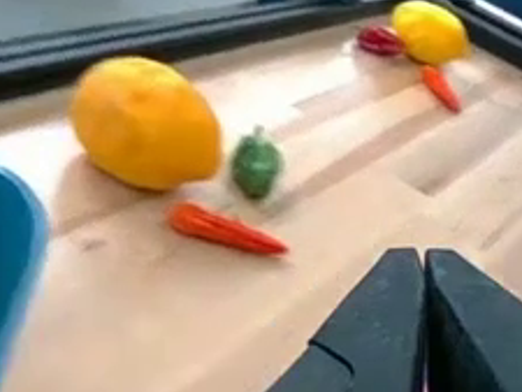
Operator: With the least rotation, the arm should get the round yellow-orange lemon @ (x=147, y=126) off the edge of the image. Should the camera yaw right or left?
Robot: right
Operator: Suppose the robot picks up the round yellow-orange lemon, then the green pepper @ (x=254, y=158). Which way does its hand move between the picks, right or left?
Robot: right
